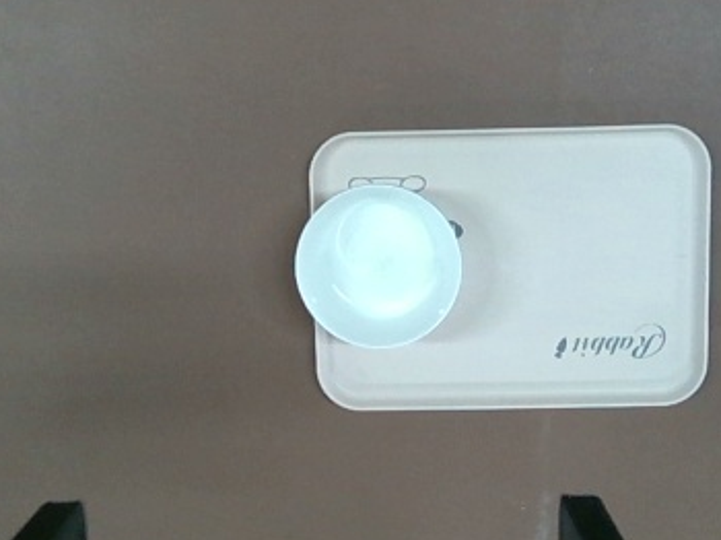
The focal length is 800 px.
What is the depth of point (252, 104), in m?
0.619
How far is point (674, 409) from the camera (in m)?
0.633
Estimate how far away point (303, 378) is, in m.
0.642
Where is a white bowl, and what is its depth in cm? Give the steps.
Pixel: (378, 264)
Edge pixels: (295, 266), (460, 266)
Size in the image = 460 − 295 = 165 px
Physical size ≈ 12.0 cm
Distance from the camera = focal length × physical size / size in the image = 800 × 12.0 / 165 = 58.2 cm
